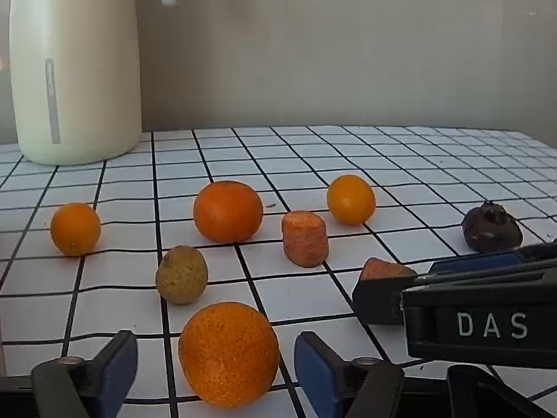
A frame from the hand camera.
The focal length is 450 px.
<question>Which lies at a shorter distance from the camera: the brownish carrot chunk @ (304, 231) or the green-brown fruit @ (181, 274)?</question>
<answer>the green-brown fruit</answer>
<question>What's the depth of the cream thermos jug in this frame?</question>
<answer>roughly 37.1 cm</answer>
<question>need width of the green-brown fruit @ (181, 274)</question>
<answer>roughly 2.5 cm</answer>
